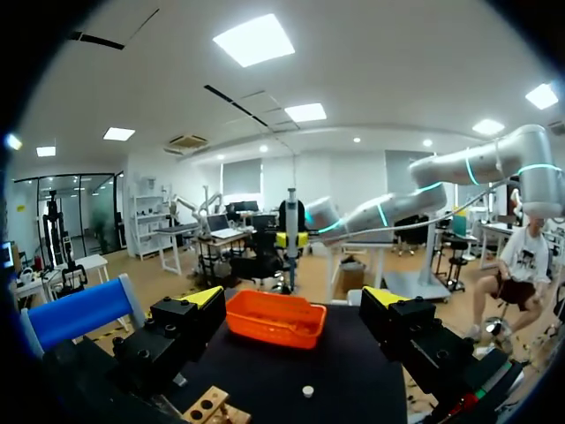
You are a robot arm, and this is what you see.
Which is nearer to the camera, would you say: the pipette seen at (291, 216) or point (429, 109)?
pipette seen at (291, 216)
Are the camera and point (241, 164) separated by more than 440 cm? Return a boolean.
True
